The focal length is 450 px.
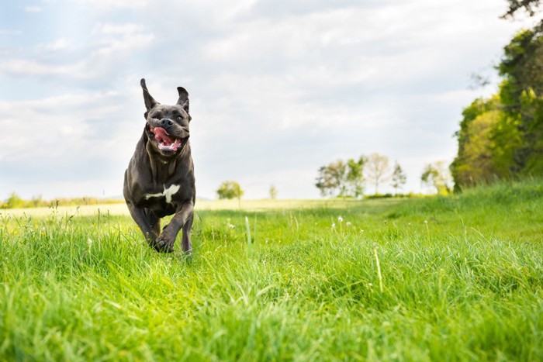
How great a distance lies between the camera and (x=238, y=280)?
3.55m

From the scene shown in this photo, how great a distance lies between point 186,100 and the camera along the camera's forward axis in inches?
262

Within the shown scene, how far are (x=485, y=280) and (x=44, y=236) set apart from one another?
4447 mm

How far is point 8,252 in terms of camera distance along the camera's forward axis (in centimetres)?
440

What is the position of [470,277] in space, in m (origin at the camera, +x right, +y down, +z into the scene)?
(1.76, 0.85, 4.00)

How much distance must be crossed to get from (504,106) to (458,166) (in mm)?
13601

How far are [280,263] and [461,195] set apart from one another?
436 inches

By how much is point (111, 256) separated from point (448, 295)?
10.0 feet

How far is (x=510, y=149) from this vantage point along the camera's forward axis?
32031 mm

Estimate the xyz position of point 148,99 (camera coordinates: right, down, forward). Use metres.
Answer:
(-1.73, -1.14, 6.37)

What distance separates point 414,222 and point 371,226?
70.9 inches

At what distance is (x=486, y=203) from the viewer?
41.4 feet

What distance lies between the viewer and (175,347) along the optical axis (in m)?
2.43

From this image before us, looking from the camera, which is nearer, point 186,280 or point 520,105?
point 186,280

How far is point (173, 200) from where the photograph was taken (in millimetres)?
6078

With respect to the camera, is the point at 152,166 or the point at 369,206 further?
the point at 369,206

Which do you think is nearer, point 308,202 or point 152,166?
point 152,166

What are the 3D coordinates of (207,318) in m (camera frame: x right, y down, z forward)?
(-0.39, 0.85, 2.78)

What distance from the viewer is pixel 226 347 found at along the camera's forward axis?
231cm

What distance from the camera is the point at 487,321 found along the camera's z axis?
2.79 meters

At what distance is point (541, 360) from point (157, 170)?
4.70m

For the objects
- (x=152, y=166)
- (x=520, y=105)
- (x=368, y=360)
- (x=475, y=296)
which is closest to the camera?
(x=368, y=360)

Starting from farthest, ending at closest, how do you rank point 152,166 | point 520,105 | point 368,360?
point 520,105 → point 152,166 → point 368,360
